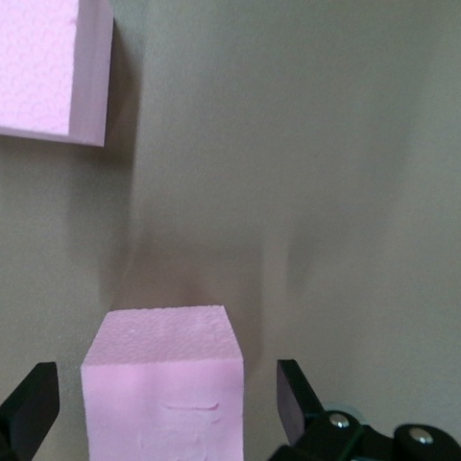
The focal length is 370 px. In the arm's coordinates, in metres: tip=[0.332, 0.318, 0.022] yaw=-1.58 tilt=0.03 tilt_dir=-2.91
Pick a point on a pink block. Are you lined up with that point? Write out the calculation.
Pink block: at (163, 384)
Where the gripper would land: (167, 367)
Gap right in the image: about 0.001 m
Gap up in the image: about 0.016 m (measured parallel to the ground, though from here the point appears below the landing spot)
Image right, in the arm's axes = (cos(yaw), sin(yaw)) = (cos(-1.58), sin(-1.58)) = (-0.009, -1.000)
Image up, in the arm's axes = (-sin(yaw), cos(yaw)) = (1.000, -0.009)
Move = gap right * image right + gap up * image up = 0.001 * (-0.009, -1.000) + 0.016 * (1.000, -0.009) = (0.016, -0.001) m
New position = tip + move = (0.332, 0.318) + (0.016, -0.001) = (0.348, 0.317) m
Distance to move = sqrt(0.016^2 + (-0.001)^2) = 0.016 m
Lined up (within 0.02 m)? 0.016 < 0.02, so yes
